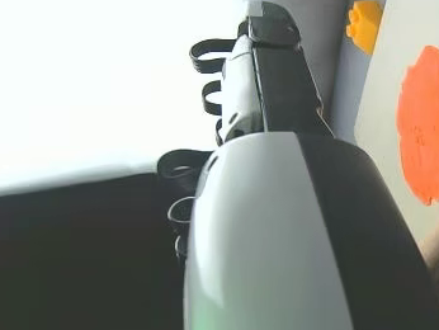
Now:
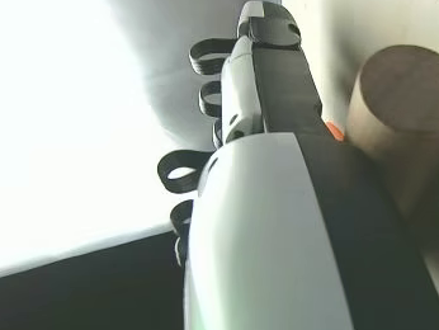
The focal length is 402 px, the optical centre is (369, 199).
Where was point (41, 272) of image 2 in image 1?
[108, 186]
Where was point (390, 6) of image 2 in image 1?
out of view
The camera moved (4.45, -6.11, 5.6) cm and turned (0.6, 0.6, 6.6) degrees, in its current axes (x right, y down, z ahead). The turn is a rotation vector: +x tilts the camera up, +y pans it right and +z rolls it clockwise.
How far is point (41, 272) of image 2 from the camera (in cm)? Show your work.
Same point in image 1: (108, 186)
Lens distortion: too large to triangulate
Depth ~ 48.6 cm
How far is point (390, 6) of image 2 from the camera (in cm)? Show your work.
Same point in image 1: out of view, so can't triangulate
Depth ~ 11.6 cm
